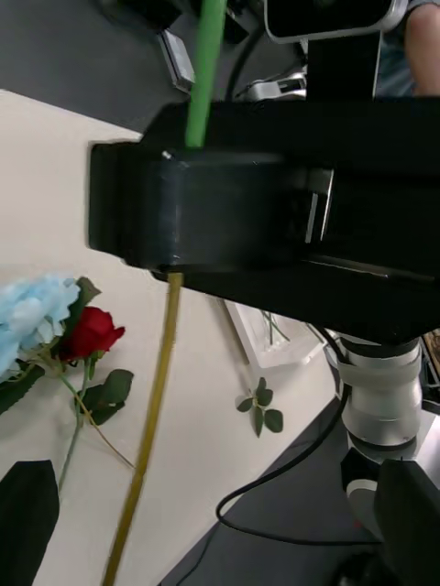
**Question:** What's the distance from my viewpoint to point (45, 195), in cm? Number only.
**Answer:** 52.9

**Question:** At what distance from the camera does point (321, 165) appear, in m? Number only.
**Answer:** 0.098

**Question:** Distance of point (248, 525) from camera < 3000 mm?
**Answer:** yes

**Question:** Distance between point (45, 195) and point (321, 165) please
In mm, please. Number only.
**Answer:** 528

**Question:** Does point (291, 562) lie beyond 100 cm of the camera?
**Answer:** yes

